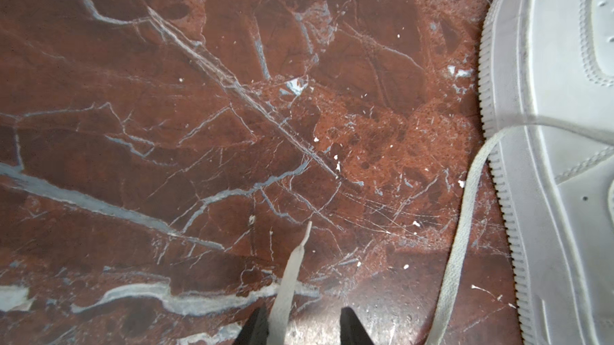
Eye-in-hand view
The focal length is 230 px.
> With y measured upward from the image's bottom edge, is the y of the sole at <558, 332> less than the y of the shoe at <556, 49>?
Yes.
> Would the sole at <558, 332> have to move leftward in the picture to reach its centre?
Yes.
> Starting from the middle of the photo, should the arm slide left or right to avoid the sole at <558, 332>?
Left.
